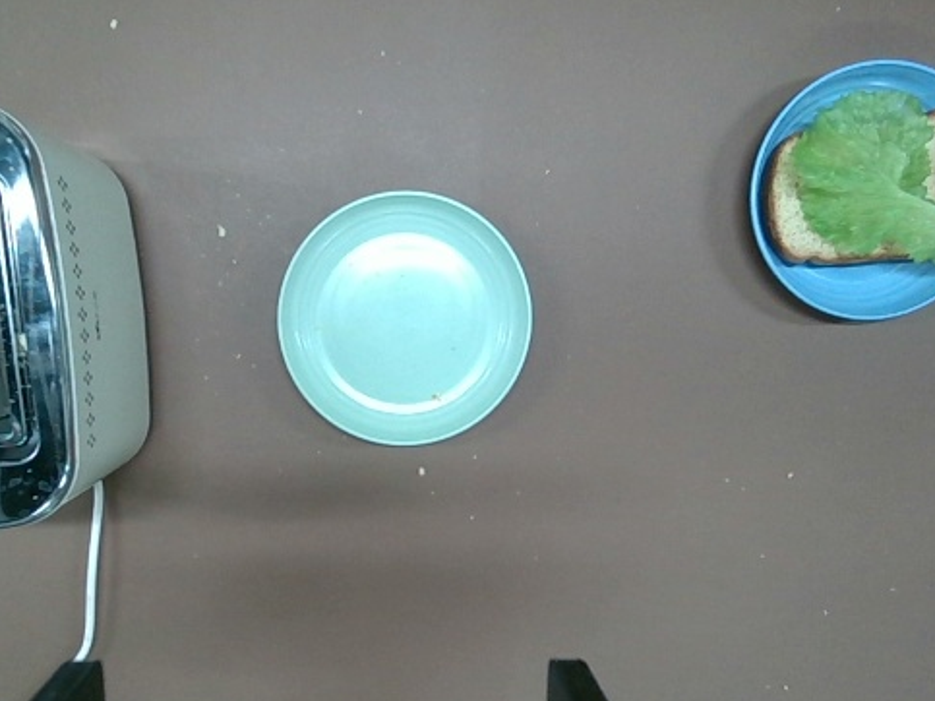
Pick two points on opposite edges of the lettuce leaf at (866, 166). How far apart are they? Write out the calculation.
Real size ≈ 13.4 cm
Edge pixels: (832, 105), (918, 259)
Apparent size = √((918 − 832)² + (259 − 105)²) = 176 px
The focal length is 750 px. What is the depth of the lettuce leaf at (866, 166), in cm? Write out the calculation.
Distance = focal length × real size ÷ apparent size = 750 × 13.4 ÷ 176 = 57.1 cm
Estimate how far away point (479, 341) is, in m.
0.603
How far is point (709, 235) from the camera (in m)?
0.604
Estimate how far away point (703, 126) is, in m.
0.593
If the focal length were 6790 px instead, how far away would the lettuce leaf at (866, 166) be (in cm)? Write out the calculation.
Distance = focal length × real size ÷ apparent size = 6790 × 13.4 ÷ 176 = 517.0 cm
